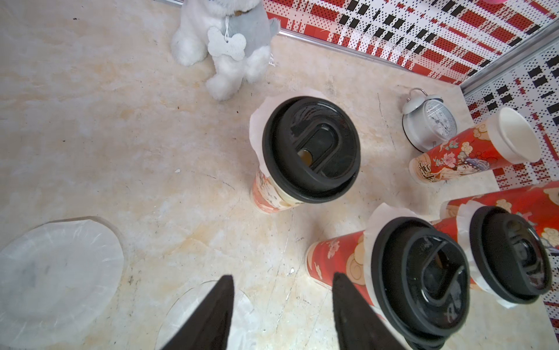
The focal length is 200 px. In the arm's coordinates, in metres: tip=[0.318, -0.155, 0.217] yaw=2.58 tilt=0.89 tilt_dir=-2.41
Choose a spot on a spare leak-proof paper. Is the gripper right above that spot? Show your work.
Spare leak-proof paper: at (60, 267)
Spot straight below the gripper: (236, 265)
Error right in the picture ~ -0.197 m
Error up in the picture ~ 0.003 m
Picture right, in the arm's axes = (cos(yaw), sin(yaw)) = (cos(2.58), sin(2.58)) = (-0.846, 0.533)
Picture up, in the arm's axes = (-sin(yaw), cos(yaw)) = (-0.533, -0.846)
Move = error right * picture right + error up * picture up = -0.197 * (-0.846, 0.533) + 0.003 * (-0.533, -0.846) = (0.165, -0.108) m
Target = tip + move = (0.318, -0.155) + (0.165, -0.108) = (0.483, -0.263) m
Length of the move = sqrt(0.165**2 + (-0.108)**2) = 0.197 m
Lined up (within 0.02 m)? 0.197 >= 0.02, so no
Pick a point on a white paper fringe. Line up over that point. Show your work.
White paper fringe: at (256, 121)
Spot straight below the gripper: (236, 265)
Error right in the picture ~ -0.010 m (as if seen from straight overhead; perspective puts the point's pixel right of the landing spot)
Error up in the picture ~ 0.111 m
Picture right, in the arm's axes = (cos(yaw), sin(yaw)) = (cos(2.58), sin(2.58)) = (-0.846, 0.533)
Picture up, in the arm's axes = (-sin(yaw), cos(yaw)) = (-0.533, -0.846)
Move = error right * picture right + error up * picture up = -0.010 * (-0.846, 0.533) + 0.111 * (-0.533, -0.846) = (-0.051, -0.099) m
Target = tip + move = (0.318, -0.155) + (-0.051, -0.099) = (0.267, -0.254) m
Length of the move = sqrt((-0.051)**2 + (-0.099)**2) = 0.111 m
Already lined up (within 0.02 m)? 0.111 >= 0.02, so no
